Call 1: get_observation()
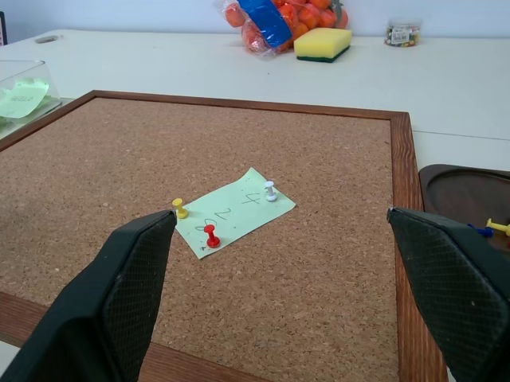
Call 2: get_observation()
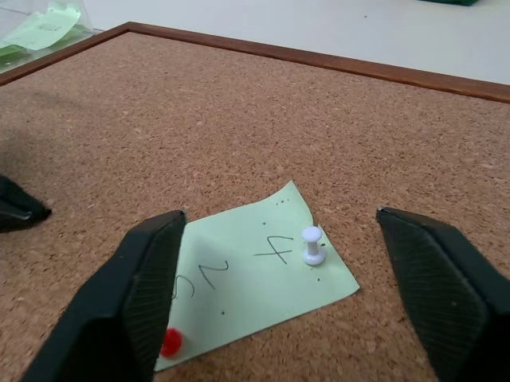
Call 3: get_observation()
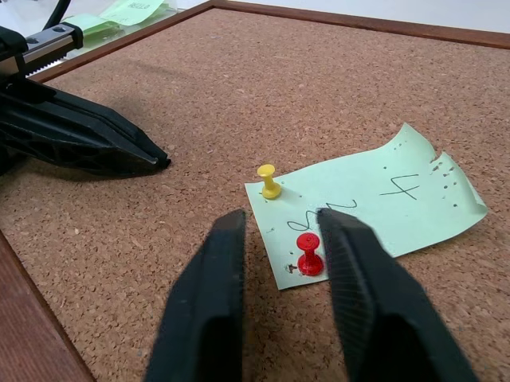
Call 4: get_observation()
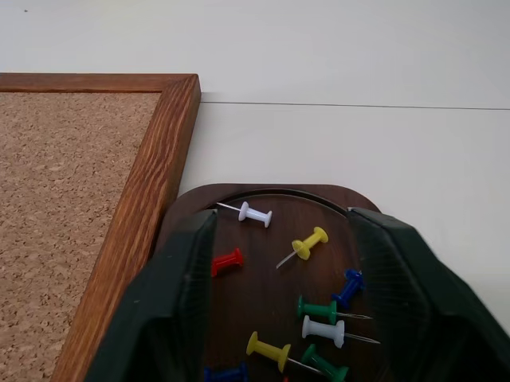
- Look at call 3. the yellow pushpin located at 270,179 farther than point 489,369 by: 1.7 inches
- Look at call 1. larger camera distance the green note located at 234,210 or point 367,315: the green note located at 234,210
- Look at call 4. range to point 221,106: 7.4 inches
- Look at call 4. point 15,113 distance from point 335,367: 7.7 inches
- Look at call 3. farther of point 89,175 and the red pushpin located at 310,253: point 89,175
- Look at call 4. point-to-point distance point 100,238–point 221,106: 4.2 inches
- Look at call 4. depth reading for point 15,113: 6.6 inches
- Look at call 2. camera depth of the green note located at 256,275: 4.2 inches
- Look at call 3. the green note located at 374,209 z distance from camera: 4.4 inches
